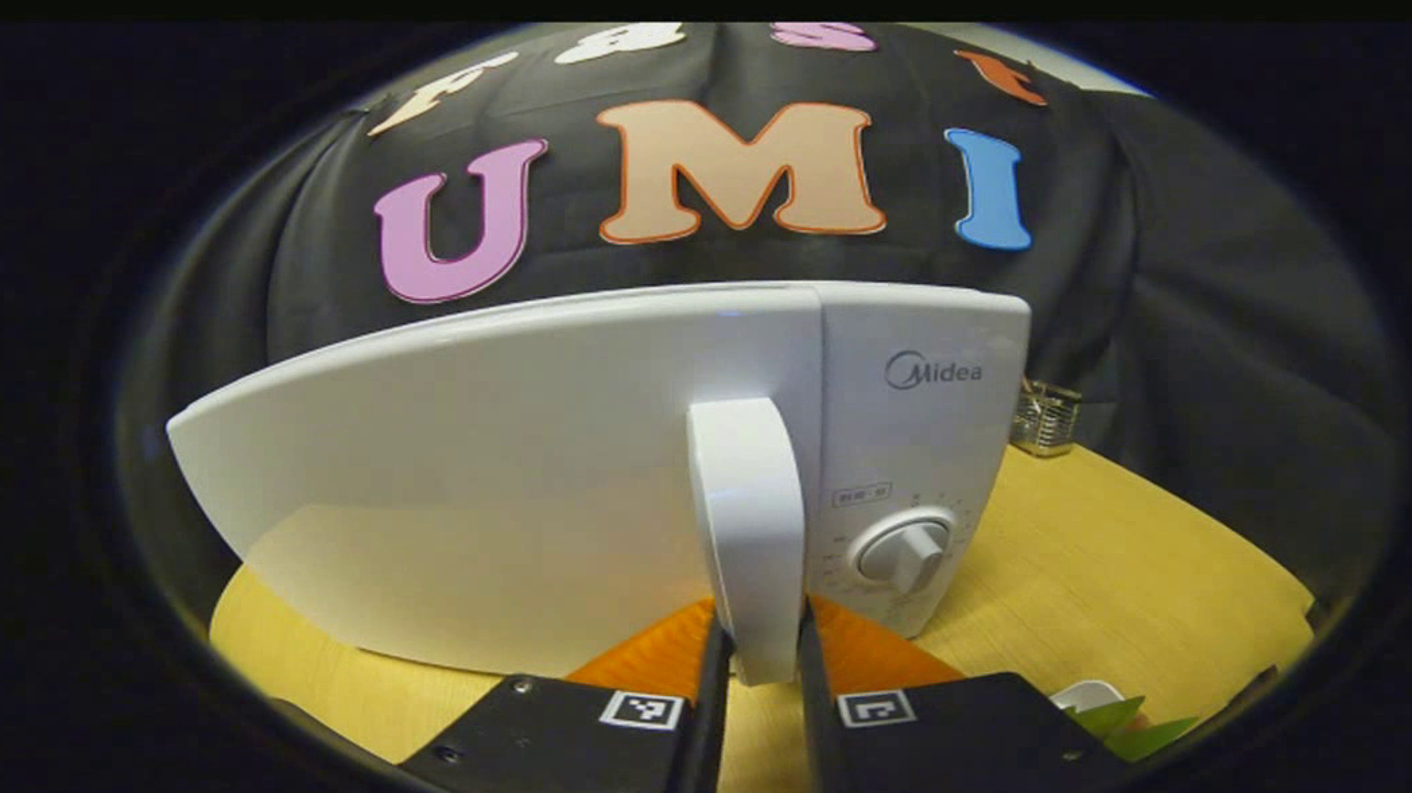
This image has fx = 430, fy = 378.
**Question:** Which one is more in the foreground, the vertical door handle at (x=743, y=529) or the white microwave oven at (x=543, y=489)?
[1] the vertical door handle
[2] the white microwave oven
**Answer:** 1

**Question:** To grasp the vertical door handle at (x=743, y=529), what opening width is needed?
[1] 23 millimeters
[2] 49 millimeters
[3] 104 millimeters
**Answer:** 1

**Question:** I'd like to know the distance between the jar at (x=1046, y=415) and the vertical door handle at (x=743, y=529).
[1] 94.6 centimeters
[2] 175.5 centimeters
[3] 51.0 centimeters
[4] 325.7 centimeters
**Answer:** 3

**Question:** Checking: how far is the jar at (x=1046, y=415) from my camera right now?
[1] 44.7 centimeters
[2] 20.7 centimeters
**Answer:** 1

